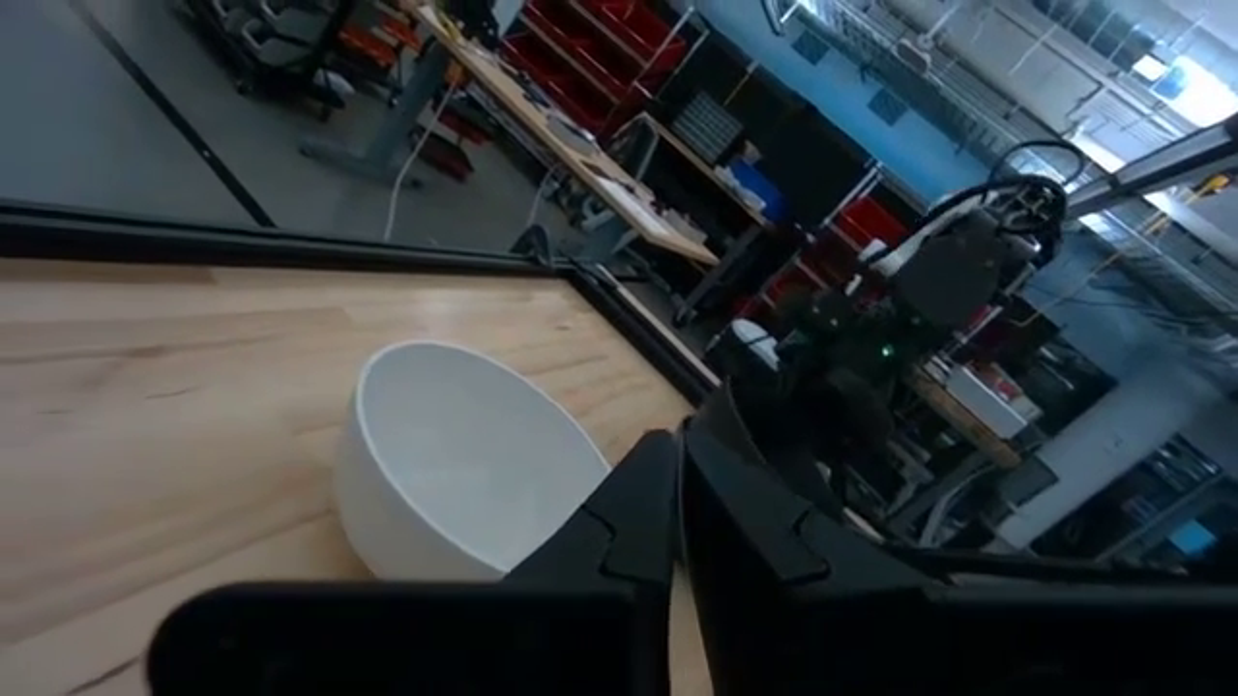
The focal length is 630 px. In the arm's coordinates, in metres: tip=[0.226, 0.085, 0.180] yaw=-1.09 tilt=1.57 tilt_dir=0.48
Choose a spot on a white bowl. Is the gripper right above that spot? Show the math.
White bowl: pixel (471, 470)
Going straight down, the gripper lands: below the image
Offset right in the image ≈ 0.007 m
Offset up in the image ≈ 0.207 m
Image right, in the arm's axes = (cos(yaw), sin(yaw)) = (cos(-1.09), sin(-1.09)) = (0.462, -0.887)
Image up, in the arm's axes = (-sin(yaw), cos(yaw)) = (0.887, 0.462)
Move = offset right × image right + offset up × image up = 0.007 × (0.462, -0.887) + 0.207 × (0.887, 0.462) = (0.187, 0.089) m
Target = tip + move = (0.226, 0.085) + (0.187, 0.089) = (0.413, 0.174) m
Length of the move = √(0.187² + 0.089²) = 0.207 m
Lined up (within 0.02 m)? 0.207 ≥ 0.02, so no
